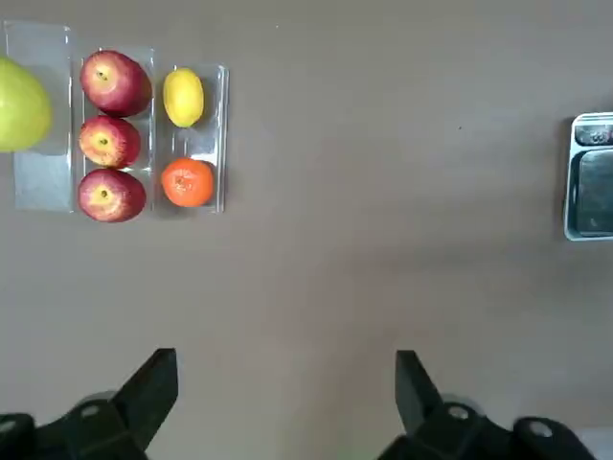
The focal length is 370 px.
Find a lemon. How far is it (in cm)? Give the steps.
Location: (183, 97)
Opposite edges: (183, 68), (183, 127)
Apparent span = 127 - 68 = 59 px
Real span: about 8.3 cm
Depth = focal length * real span / apparent span = 370 * 8.3 / 59 = 52.1 cm
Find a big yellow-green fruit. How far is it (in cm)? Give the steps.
Location: (24, 106)
Opposite edges: (26, 68), (26, 149)
Apparent span = 149 - 68 = 81 px
Real span: about 9.0 cm
Depth = focal length * real span / apparent span = 370 * 9.0 / 81 = 41.1 cm
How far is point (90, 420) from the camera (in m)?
0.093
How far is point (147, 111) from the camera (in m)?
0.526
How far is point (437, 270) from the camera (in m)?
0.644
